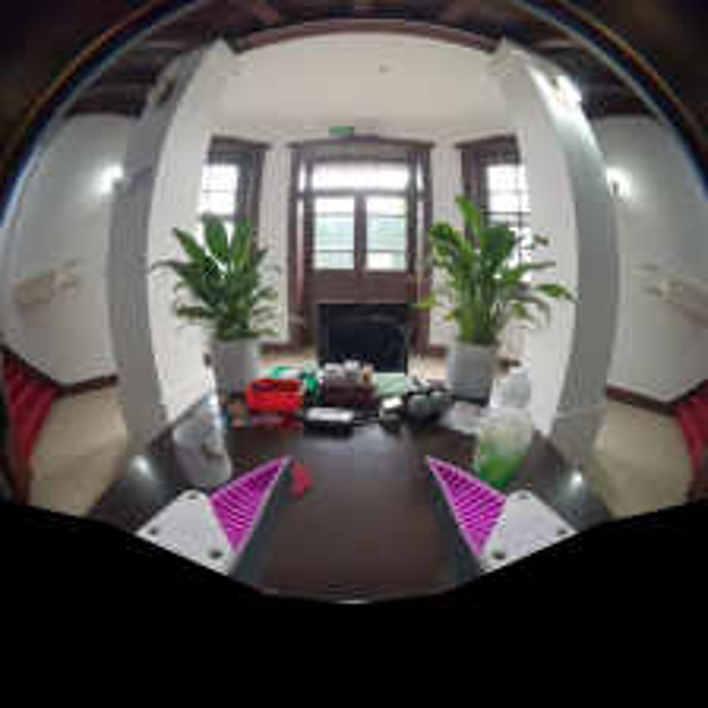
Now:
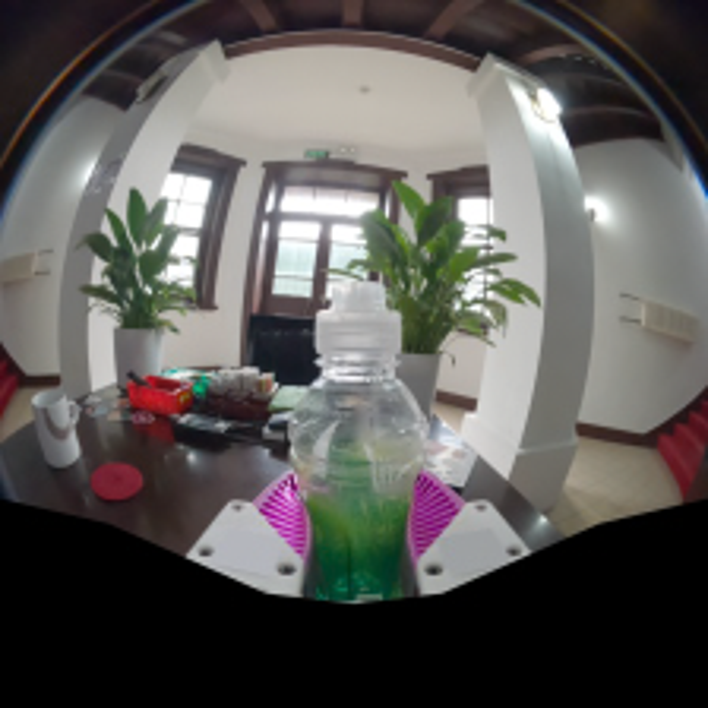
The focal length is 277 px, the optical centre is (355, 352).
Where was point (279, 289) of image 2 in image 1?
[321, 263]
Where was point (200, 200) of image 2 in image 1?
[229, 187]
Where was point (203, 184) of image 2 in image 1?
[230, 171]
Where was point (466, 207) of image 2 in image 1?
[495, 174]
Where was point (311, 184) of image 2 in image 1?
[340, 160]
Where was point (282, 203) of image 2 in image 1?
[313, 181]
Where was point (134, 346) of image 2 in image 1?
[236, 355]
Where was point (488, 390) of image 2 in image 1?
[530, 358]
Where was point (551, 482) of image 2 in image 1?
[583, 443]
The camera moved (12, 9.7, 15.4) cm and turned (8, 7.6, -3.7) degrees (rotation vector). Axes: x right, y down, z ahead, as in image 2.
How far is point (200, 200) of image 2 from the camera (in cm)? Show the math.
Match in image 1: (229, 187)
Lens distortion: too large to triangulate
Depth by eye ~ 286.6 cm
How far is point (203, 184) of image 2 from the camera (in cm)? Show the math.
Match in image 1: (230, 171)
Lens distortion: too large to triangulate
Depth by eye ~ 282.3 cm
